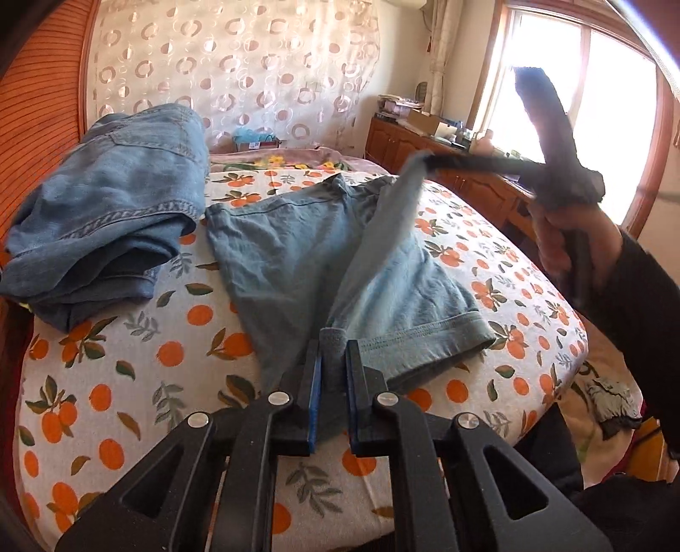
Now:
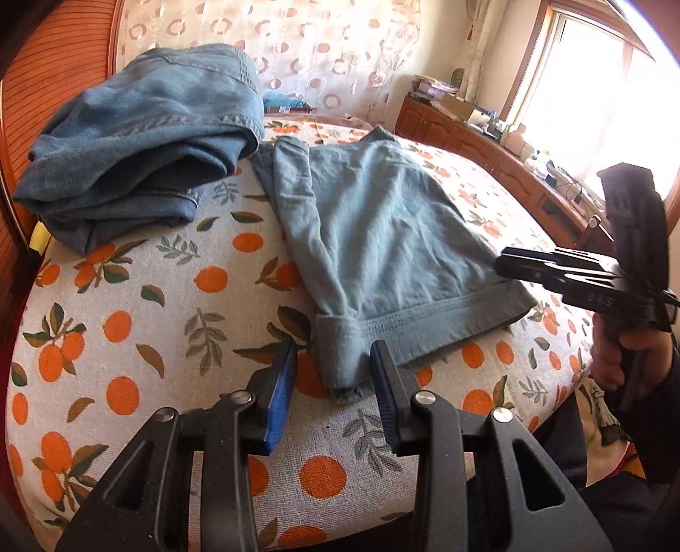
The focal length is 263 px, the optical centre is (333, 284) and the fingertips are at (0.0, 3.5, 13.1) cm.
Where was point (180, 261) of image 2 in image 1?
[144, 338]
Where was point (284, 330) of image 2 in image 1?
[232, 397]
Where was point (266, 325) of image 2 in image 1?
[216, 393]
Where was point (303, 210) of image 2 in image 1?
[247, 279]
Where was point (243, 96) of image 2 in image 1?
[179, 174]
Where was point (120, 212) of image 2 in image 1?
[90, 296]
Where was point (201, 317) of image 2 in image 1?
[165, 388]
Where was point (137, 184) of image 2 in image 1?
[98, 274]
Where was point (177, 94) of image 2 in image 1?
[121, 182]
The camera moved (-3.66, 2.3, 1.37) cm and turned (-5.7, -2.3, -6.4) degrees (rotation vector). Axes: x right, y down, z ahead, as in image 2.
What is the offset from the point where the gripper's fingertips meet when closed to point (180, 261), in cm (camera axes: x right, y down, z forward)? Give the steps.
Same point in image 1: (144, 338)
Lens distortion: too large to triangulate
Estimated depth ≈ 14.6 cm
Right of the camera ≈ -9.7 cm
Down from the camera ≈ -1.5 cm
From the fingertips = (right, down, depth) - fingertips = (-9.7, -1.5, 14.6) - (0.0, 3.5, 13.1) = (-9.7, -5.0, 1.5) cm
Between the fingers? no
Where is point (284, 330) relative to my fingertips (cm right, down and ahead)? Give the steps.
Same point in image 1: (232, 397)
Lens distortion: too large to triangulate
Estimated depth ≈ 13.6 cm
Right of the camera = (x - centre x) · depth / focal length = (284 - 333) · 13.6 / 263 = -2.5 cm
Down from the camera = (y - centre y) · depth / focal length = (330 - 284) · 13.6 / 263 = 2.4 cm
From the fingertips = (right, down, depth) - fingertips = (-2.5, 2.4, 13.6) - (0.0, 3.5, 13.1) = (-2.5, -1.1, 0.5) cm
Between the fingers? maybe
